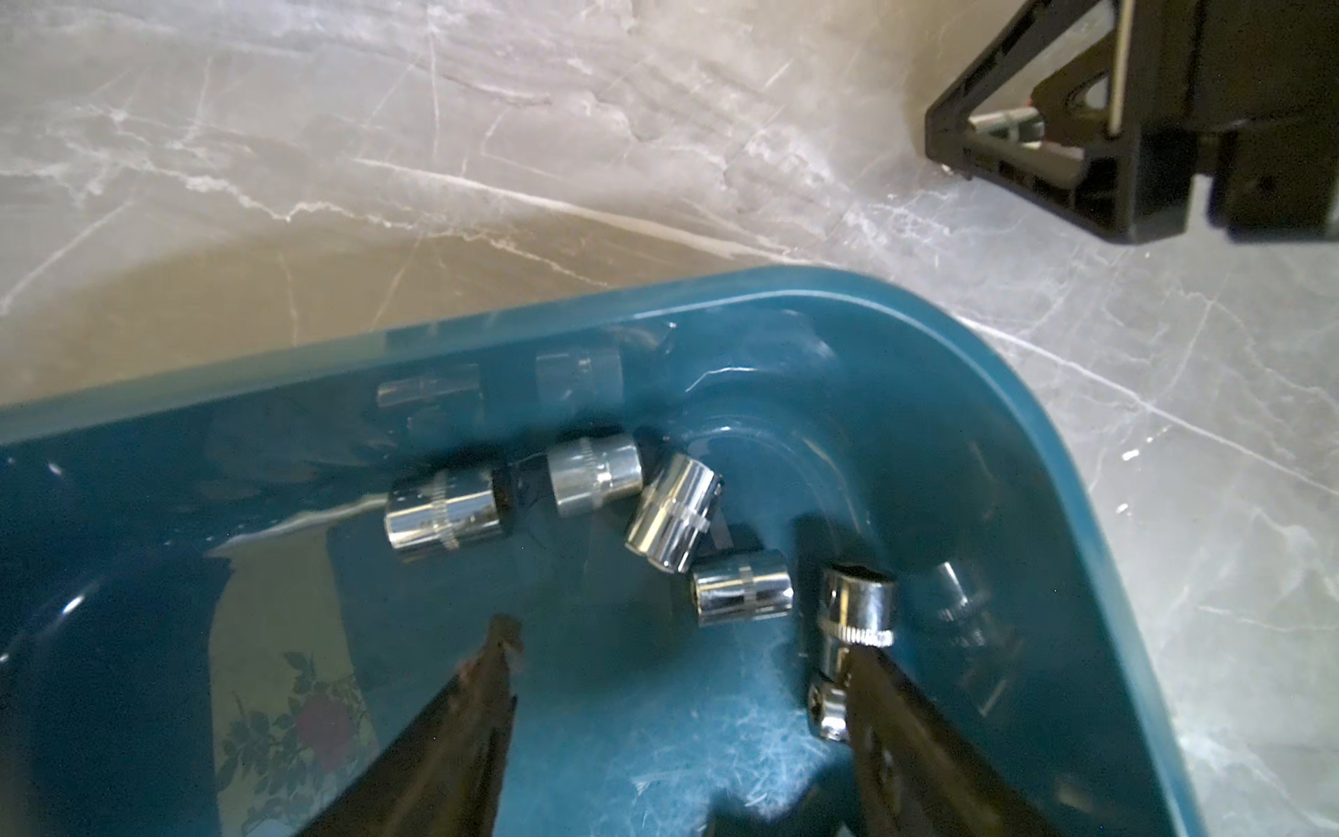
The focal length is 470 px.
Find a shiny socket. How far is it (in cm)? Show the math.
Location: (667, 527)
Edge pixels: (650, 562), (699, 462)
Size in the image = √((699 - 650)² + (562 - 462)²) = 111 px
True size ≈ 2.7 cm
Depth = focal length × true size / size in the image = 470 × 2.7 / 111 = 11.4 cm
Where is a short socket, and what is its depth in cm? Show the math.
Location: (593, 466)
Edge pixels: (551, 484), (640, 461)
Size in the image = √((640 - 551)² + (484 - 461)²) = 92 px
True size ≈ 2.3 cm
Depth = focal length × true size / size in the image = 470 × 2.3 / 92 = 11.8 cm
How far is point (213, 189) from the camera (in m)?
0.14
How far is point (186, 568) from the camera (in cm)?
11.7
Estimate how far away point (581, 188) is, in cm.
14.5
